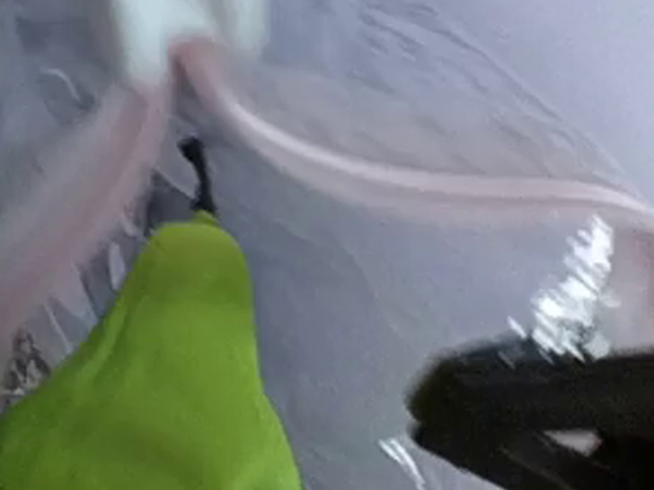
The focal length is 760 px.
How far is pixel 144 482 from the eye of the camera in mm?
114

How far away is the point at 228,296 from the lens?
0.137 metres

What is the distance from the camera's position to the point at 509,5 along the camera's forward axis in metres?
0.572

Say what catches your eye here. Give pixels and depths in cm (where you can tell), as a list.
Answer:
- green toy pear (149,486): 11.4 cm
- zipper (425,184)

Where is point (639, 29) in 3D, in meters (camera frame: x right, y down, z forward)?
(0.248, -0.157, 0.542)

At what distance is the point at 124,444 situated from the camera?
0.383 feet

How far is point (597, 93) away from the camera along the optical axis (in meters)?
0.560

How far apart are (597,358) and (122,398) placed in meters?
0.079

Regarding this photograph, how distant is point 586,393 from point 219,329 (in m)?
0.063

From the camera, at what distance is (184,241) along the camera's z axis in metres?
0.141

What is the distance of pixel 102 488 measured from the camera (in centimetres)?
11.2

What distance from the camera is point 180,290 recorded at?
133mm

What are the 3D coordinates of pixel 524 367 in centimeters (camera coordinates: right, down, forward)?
(3.2, 2.0, 12.0)

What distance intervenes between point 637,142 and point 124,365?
1.709ft
